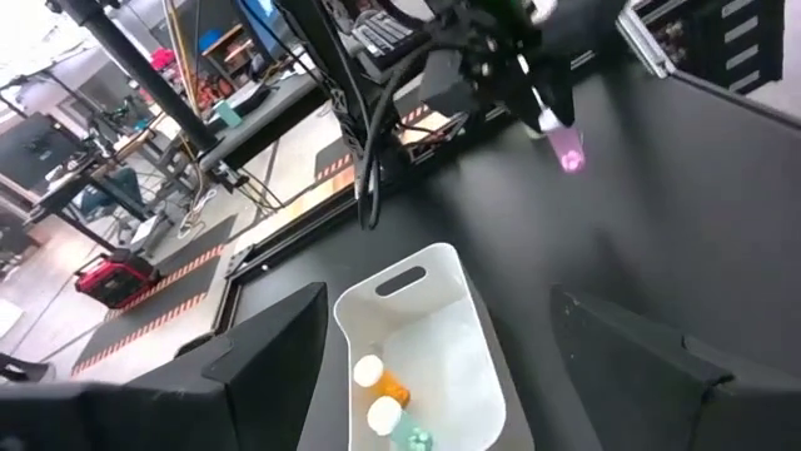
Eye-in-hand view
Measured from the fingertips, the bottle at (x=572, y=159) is 32.4 centimeters away.
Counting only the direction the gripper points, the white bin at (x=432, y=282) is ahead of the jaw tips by 27.4 centimeters.
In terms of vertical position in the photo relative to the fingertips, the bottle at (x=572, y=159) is further up.
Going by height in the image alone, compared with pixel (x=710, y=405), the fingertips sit higher.
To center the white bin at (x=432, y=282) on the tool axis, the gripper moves 1.8 centimeters right and 13.7 centimeters down.
